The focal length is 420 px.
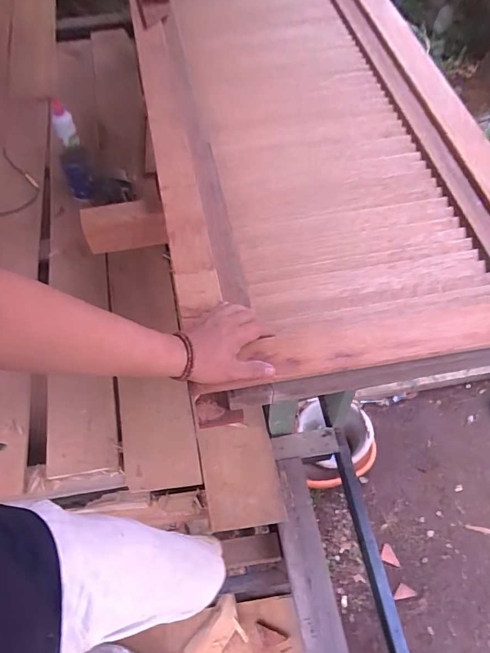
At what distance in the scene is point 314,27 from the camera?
1.20 m

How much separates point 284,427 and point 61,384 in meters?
0.60

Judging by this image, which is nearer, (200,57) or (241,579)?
(241,579)

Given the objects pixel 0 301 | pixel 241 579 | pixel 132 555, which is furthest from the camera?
pixel 241 579

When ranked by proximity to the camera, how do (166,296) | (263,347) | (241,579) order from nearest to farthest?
(263,347), (241,579), (166,296)

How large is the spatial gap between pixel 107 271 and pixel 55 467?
0.74m

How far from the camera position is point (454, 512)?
4.977ft

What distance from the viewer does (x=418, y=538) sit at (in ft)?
4.79

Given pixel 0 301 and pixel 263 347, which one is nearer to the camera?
pixel 0 301

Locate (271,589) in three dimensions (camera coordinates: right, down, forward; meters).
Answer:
(0.074, 0.725, 1.011)

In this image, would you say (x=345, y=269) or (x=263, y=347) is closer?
(x=263, y=347)

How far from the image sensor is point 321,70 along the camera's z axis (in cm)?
110.0

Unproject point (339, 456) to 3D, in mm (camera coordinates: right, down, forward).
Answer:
(248, 356, 1064)

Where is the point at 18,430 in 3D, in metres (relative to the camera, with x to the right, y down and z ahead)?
(-0.581, 0.279, 1.040)

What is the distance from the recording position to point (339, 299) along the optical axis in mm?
678

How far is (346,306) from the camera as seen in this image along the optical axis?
0.67 m

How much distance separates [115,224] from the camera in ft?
2.85

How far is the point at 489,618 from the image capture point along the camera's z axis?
48.89 inches

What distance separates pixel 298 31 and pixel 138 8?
371 millimetres

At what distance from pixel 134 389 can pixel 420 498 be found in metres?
1.21

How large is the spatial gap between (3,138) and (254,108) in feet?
3.88

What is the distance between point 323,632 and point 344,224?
31.20 inches

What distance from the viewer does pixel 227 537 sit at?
3.229 ft
